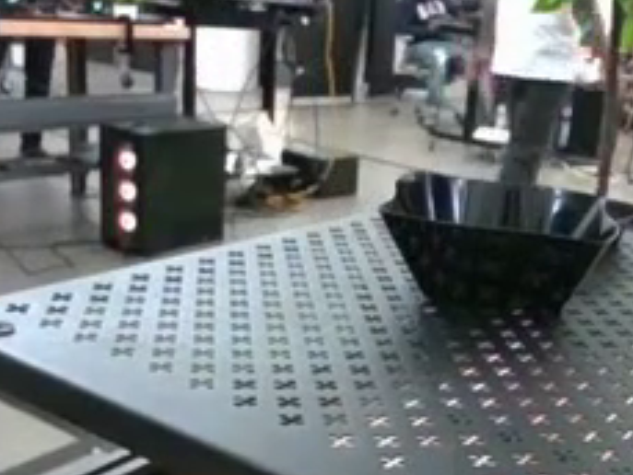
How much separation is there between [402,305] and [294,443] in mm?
120

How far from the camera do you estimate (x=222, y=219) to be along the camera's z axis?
379.3 cm

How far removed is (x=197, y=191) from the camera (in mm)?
3654

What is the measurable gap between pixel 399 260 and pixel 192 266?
89 millimetres

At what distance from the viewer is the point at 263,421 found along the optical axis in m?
0.243

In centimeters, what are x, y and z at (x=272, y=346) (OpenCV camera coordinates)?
(-1.3, 3.6, 29.6)

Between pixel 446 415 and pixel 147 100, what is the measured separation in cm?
359.6

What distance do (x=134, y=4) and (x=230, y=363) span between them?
3168mm

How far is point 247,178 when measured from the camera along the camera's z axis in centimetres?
403.1

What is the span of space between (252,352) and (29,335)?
6.7 cm

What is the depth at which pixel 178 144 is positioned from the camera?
11.687 ft

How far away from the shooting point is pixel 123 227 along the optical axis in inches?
140.11

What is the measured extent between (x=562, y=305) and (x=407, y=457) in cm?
14.2

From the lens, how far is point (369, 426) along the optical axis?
24.2 centimetres

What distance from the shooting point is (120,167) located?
3.510 meters

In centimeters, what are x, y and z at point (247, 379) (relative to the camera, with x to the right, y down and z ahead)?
(-2.0, 4.2, 27.0)

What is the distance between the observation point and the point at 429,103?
14.846 ft

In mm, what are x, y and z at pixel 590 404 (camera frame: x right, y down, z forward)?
(81, 49, 254)
